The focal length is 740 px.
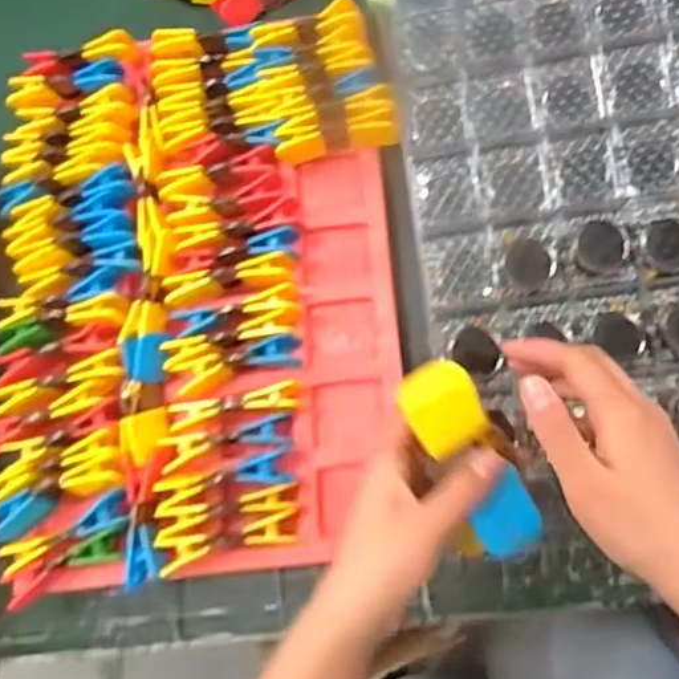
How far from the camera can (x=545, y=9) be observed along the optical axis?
0.618 m

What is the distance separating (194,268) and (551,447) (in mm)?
389

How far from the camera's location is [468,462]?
1.349ft

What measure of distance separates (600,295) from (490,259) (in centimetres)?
9.7

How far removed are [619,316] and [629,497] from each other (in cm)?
28.9

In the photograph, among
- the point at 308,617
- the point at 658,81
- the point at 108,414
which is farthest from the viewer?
the point at 108,414

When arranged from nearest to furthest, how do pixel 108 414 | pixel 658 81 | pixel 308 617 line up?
1. pixel 308 617
2. pixel 658 81
3. pixel 108 414

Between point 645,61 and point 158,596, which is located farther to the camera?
point 158,596

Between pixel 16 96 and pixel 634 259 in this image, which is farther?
pixel 16 96

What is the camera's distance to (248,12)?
73.4 centimetres

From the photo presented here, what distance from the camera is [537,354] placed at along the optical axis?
1.298ft

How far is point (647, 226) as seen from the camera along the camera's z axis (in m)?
0.595

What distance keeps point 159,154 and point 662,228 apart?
451 millimetres

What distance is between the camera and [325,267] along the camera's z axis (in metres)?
0.679

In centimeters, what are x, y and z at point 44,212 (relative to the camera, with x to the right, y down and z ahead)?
(-26.6, -11.9, 69.1)

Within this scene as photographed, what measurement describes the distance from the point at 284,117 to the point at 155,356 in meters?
0.240

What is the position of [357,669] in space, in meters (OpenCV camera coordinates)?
(0.011, 0.166, 0.412)

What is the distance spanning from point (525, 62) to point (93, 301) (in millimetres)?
432

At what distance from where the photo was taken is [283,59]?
685 mm

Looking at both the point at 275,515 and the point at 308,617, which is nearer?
the point at 308,617

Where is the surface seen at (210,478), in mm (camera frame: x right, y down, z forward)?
(-99, 104, 618)

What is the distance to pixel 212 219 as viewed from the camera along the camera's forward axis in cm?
66.2

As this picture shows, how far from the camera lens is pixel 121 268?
67.5 centimetres
